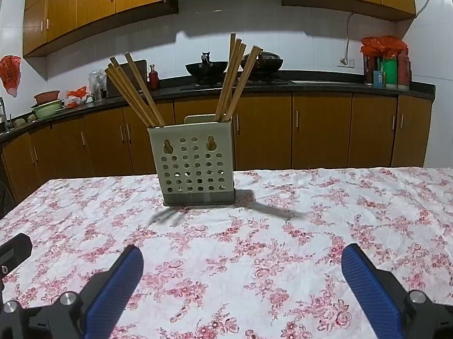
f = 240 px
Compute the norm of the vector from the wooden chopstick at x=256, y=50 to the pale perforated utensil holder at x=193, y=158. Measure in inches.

7.5

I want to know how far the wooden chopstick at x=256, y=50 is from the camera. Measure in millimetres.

281

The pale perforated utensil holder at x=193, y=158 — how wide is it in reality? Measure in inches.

5.1

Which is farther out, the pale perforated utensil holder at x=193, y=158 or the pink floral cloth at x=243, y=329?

pale perforated utensil holder

